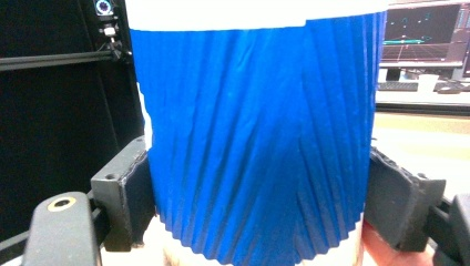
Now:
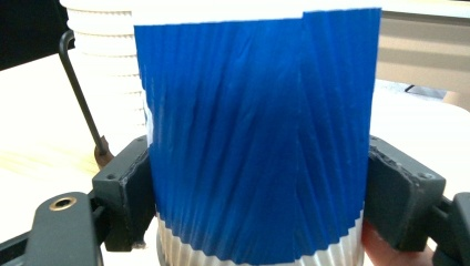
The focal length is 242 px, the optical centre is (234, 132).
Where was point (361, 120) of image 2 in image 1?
on the gripper
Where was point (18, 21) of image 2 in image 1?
[84, 156]
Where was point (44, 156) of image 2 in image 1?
out of view
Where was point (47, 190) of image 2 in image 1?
out of view
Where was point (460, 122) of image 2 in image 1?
out of view
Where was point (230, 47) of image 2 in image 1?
moved
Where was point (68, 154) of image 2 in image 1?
out of view
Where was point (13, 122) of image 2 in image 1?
out of view
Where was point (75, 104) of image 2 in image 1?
out of view
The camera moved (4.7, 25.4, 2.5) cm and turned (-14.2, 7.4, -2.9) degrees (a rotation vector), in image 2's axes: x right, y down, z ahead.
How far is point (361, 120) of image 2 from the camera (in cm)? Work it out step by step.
In image 1: it moves with the camera, so can't triangulate
Depth by eye ≈ 5.5 cm
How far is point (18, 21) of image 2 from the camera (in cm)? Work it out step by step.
In image 1: (84, 156)
Lens distortion: small
Corrected for the turn = (84, 156) rotated by (14.2, -7.4, 2.9) degrees = (35, 86)
Disparity in y = 86 - 21 = 65 px
Pixels from centre = 86 - 132 = -46 px
Depth = (focal length · move down - pixels from centre · move ahead) / disparity = (242 · 25.4 - (-46) · 2.5) / 65 = (6146.8 - (-115)) / 65 = 6261.8 / 65 = 96.3 cm
